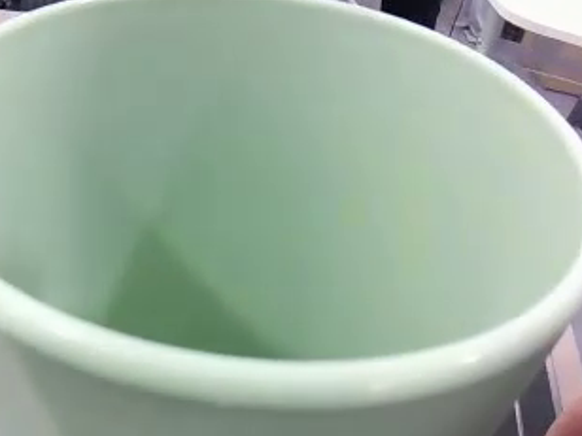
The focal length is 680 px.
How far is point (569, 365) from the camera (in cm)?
30.3

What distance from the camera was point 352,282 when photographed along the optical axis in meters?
0.13

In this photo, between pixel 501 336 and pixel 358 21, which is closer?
pixel 501 336

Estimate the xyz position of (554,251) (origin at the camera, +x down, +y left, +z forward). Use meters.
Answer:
(0.004, -0.033, 0.082)

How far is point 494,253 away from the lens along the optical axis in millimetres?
100

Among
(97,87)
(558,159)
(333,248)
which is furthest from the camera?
(333,248)

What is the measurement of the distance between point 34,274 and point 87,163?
0.02 metres

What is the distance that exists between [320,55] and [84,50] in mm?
41

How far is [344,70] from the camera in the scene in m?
0.12

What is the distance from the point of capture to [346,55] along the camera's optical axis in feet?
0.39

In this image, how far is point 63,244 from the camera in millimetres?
118

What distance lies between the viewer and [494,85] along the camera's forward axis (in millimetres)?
103

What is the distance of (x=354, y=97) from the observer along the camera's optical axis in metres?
0.12

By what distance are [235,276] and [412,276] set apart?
0.131ft

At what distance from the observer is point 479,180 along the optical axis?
107 millimetres

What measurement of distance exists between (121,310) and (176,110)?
4.3cm

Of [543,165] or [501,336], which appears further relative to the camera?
[543,165]

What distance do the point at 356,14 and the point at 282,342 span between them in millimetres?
72

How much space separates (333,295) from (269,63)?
4.8 cm

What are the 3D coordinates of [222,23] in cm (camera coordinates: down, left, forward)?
(-3.4, 1.2, 11.7)

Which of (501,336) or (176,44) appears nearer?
(501,336)

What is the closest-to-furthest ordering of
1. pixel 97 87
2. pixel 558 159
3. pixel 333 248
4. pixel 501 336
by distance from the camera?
pixel 501 336 < pixel 558 159 < pixel 97 87 < pixel 333 248

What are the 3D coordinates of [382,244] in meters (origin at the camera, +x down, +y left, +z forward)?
(0.005, -0.017, 0.127)
